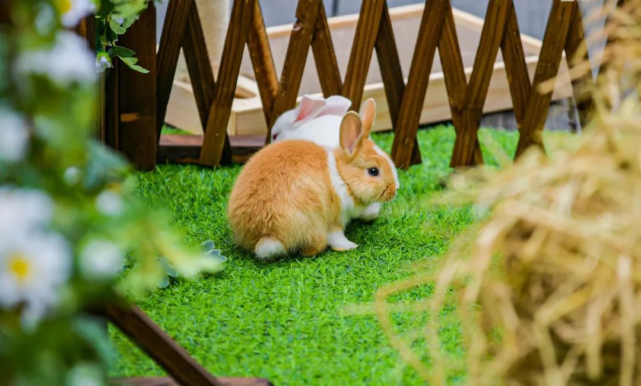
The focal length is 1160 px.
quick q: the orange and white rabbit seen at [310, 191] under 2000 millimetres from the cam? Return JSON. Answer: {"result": true}
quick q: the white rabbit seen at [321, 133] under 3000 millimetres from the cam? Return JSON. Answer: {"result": true}
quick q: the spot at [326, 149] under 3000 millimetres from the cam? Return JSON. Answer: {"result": true}
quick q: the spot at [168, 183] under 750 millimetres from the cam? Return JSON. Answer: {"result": false}
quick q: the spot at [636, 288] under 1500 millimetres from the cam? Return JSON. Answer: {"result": true}
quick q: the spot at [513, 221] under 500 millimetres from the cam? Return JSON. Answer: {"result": false}
